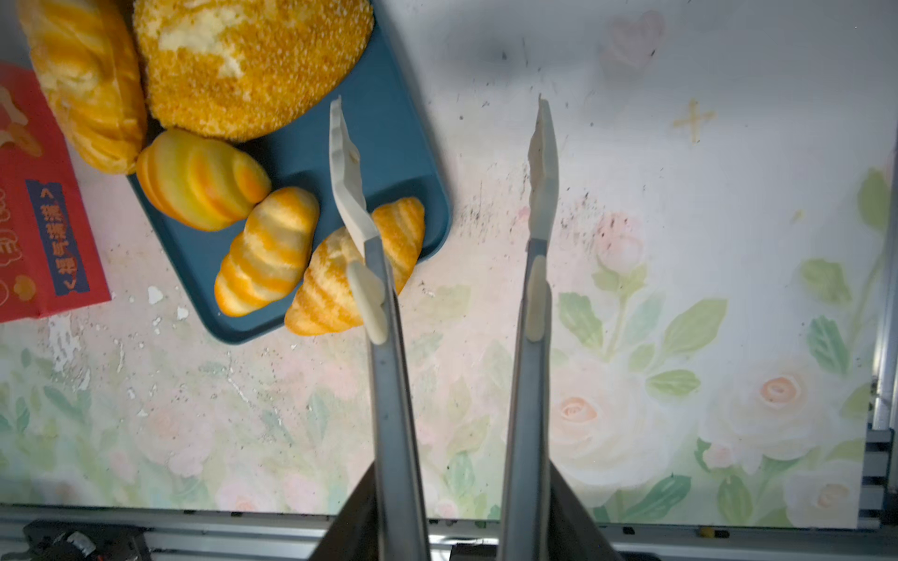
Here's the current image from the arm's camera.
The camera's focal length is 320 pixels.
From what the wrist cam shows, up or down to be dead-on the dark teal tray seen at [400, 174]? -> Up, in its own frame.
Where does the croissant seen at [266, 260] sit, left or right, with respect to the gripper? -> Hmm, left.
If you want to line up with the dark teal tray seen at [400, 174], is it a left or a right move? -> Looks like left.
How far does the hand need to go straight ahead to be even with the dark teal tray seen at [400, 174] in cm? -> Roughly 21.1 cm ahead of the tips.
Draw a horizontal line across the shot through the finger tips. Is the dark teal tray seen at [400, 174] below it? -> No.
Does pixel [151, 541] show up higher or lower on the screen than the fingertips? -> In the photo, pixel [151, 541] appears lower than the fingertips.
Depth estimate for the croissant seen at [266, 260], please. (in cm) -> Roughly 25.3 cm.
